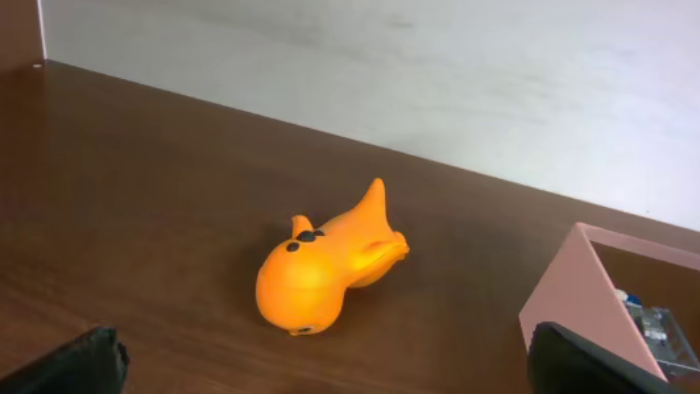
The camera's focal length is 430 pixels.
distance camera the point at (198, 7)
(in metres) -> 0.580 metres.
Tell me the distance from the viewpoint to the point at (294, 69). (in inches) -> 23.6 inches.
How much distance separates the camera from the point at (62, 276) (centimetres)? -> 30.3 centimetres.
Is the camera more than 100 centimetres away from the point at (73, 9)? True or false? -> False.
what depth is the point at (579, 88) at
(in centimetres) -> 56.0 centimetres.
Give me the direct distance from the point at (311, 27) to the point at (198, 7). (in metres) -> 0.162 metres.
